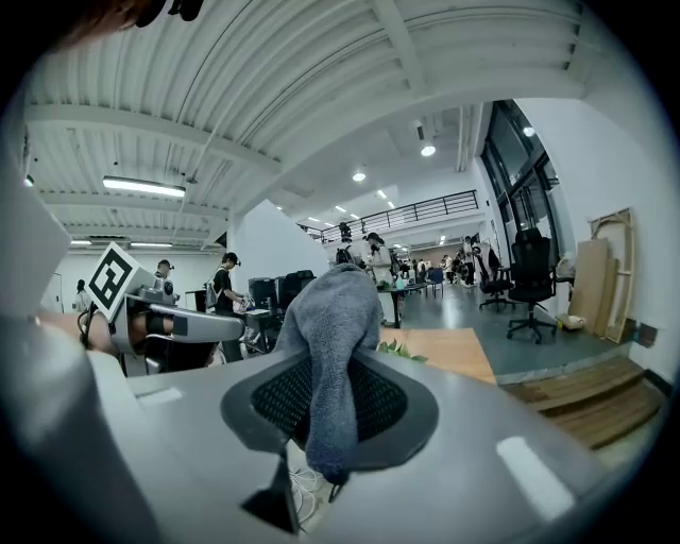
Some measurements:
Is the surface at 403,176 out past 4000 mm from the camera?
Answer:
Yes
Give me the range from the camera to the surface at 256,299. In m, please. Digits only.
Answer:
3.250
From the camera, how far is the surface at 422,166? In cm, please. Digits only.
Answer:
564.3
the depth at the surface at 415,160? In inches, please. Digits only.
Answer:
219.6
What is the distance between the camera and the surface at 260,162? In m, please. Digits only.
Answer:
1.740
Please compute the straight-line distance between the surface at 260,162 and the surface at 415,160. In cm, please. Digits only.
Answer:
653.7
